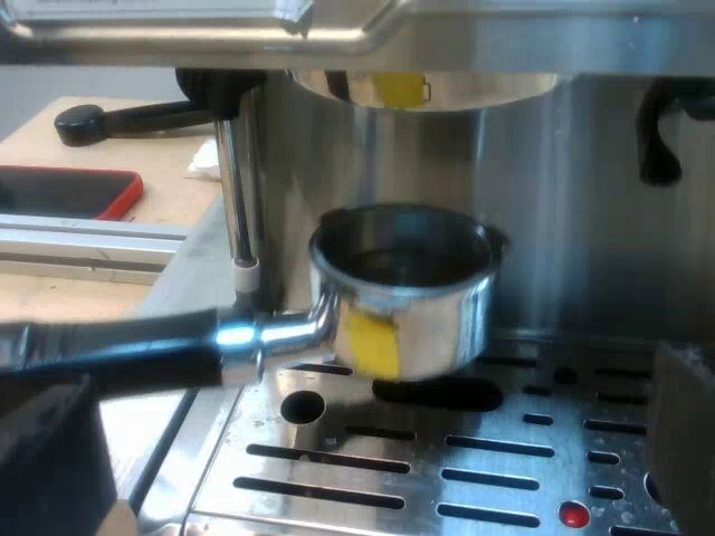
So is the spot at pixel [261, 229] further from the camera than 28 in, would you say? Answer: No.
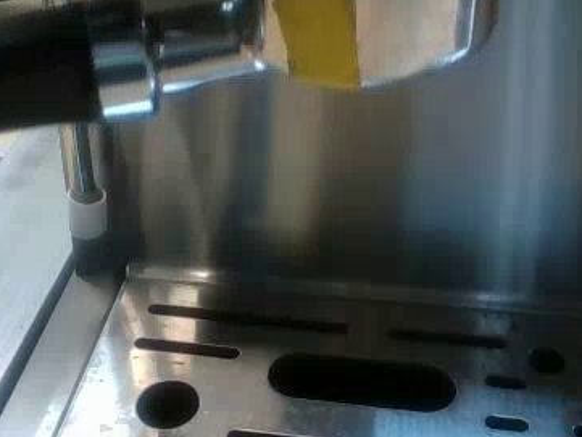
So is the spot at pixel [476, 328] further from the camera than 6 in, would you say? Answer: Yes.
